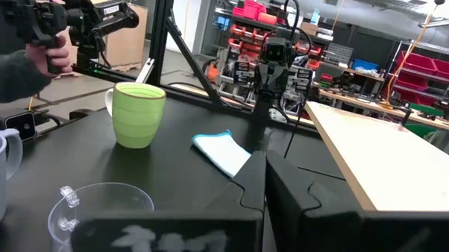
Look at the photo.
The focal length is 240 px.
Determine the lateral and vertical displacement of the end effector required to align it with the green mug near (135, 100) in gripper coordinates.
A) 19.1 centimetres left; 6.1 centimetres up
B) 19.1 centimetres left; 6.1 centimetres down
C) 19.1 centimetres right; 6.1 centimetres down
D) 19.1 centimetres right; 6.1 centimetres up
B
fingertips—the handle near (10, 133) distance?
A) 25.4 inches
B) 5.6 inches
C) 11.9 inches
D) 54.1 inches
C
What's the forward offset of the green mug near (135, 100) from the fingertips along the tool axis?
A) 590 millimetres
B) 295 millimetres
B
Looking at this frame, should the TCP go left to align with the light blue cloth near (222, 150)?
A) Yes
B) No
A
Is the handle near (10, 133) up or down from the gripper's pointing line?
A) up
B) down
B
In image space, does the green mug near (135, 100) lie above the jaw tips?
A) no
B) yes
B
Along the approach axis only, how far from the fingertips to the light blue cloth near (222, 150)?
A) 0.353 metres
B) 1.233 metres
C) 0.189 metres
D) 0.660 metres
A
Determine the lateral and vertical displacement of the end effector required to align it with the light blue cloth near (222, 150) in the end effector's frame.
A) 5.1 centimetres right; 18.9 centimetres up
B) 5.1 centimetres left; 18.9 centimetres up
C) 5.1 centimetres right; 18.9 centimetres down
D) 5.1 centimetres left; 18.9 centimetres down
D
